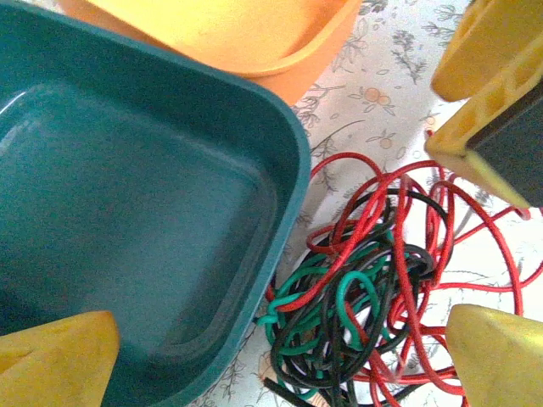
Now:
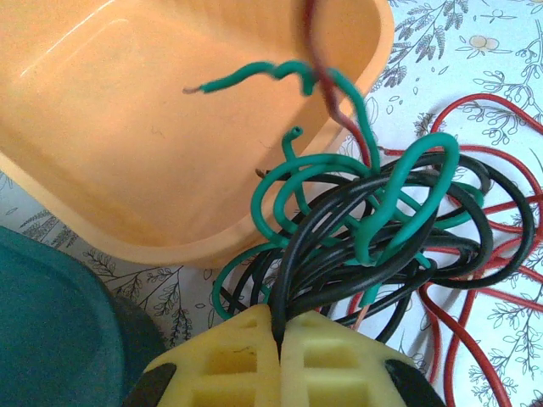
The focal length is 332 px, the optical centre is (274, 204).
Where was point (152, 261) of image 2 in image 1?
[245, 71]
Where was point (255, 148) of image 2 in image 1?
[281, 47]
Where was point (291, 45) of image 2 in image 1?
out of view
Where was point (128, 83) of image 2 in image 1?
out of view
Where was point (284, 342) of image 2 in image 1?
on the gripper
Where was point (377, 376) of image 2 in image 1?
on the gripper
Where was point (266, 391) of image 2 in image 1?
on the gripper
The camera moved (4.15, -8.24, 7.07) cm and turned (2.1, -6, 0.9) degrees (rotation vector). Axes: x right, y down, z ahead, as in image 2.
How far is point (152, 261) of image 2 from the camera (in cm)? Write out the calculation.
In image 1: (245, 71)
Lens distortion: small
Corrected for the turn = (245, 71) rotated by (-2.1, 6, -0.9) degrees = (278, 86)
Parallax in y = 86 − 261 = -175 px
Pixels from centre = 86 − 204 = -118 px
Depth = (focal length × move down − pixels from centre × move ahead) / parallax = (332 × (-8.24) − (-118) × 7.07) / (-175) = (-2735.68 − (-834.26)) / (-175) = -1901.42 / (-175) = 10.9 cm
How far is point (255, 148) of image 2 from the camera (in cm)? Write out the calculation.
In image 1: (281, 47)
Lens distortion: small
Corrected for the turn = (281, 47) rotated by (-2.1, 6, -0.9) degrees = (313, 60)
Parallax in y = 60 − 148 = -88 px
Pixels from centre = 60 − 204 = -144 px
Depth = (focal length × move down − pixels from centre × move ahead) / parallax = (332 × (-8.24) − (-144) × 7.07) / (-88) = (-2735.68 − (-1018.08)) / (-88) = -1717.6 / (-88) = 19.5 cm
